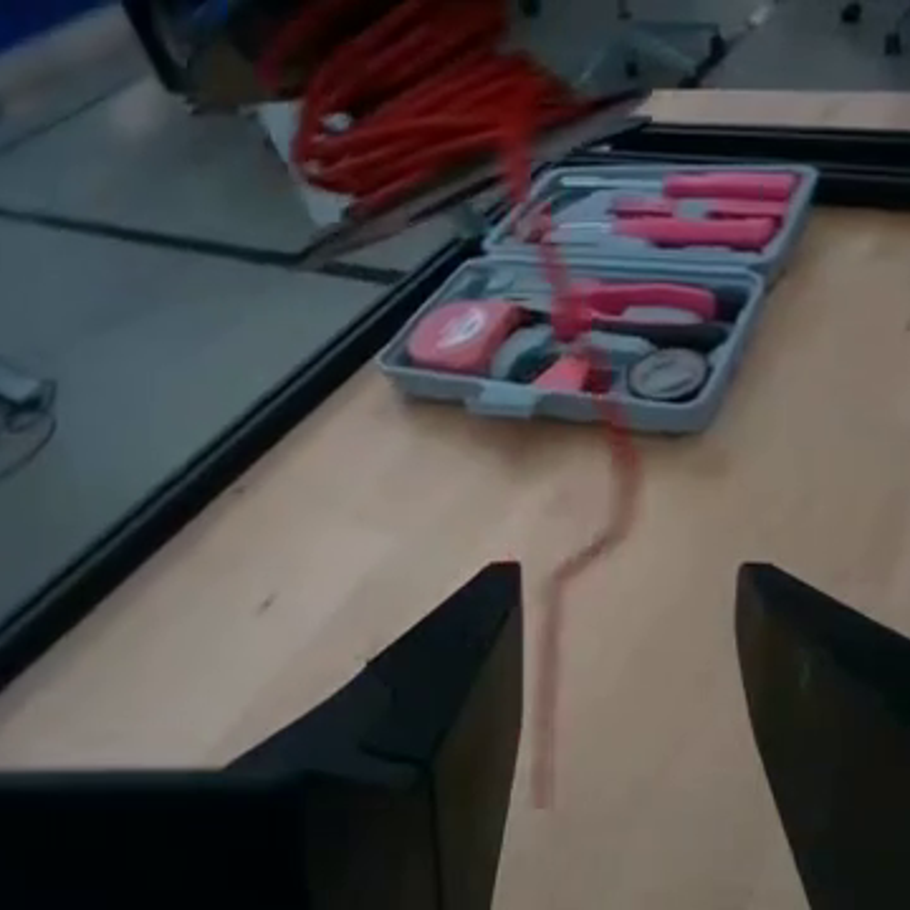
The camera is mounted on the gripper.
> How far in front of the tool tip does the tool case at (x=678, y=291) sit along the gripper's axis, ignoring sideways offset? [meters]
Looks like 0.381 m.
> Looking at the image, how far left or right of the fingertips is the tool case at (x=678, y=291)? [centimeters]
Just about 5.9 cm right.
